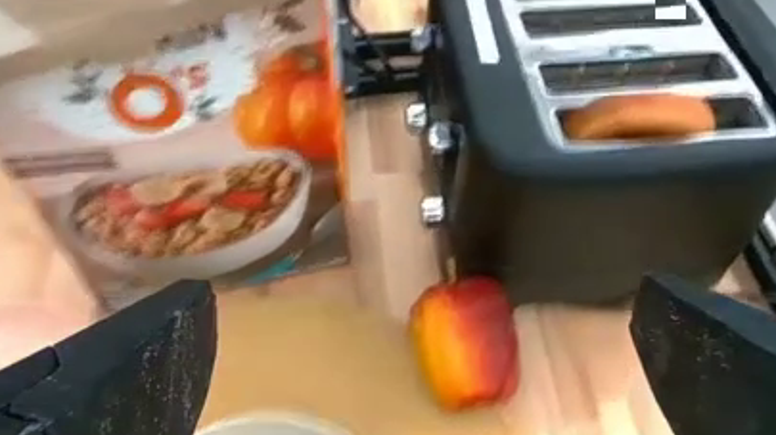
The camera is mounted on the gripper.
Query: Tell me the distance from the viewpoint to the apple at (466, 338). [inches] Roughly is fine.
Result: Looks like 16 inches.
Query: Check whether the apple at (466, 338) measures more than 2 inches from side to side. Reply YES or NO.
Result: YES.
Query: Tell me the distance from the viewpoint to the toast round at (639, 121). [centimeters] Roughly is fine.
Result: 38 centimeters.
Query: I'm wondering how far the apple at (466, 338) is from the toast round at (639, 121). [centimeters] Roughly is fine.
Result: 17 centimeters
